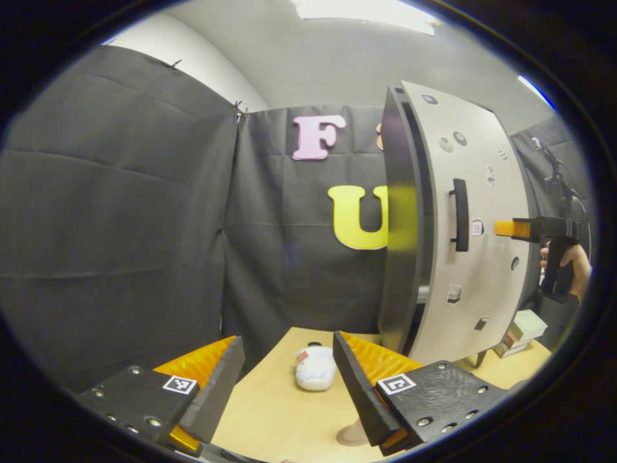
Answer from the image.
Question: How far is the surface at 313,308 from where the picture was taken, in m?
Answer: Approximately 0.873 metres.

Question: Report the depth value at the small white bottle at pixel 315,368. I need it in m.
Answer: Approximately 0.447 metres.

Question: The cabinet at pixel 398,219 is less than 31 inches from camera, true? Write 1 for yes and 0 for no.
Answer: 1

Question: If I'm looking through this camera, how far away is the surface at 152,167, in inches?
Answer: Approximately 21.6 inches.

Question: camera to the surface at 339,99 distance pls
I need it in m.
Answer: Approximately 2.119 metres.

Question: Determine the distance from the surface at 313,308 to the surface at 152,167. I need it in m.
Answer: Approximately 0.941 metres.

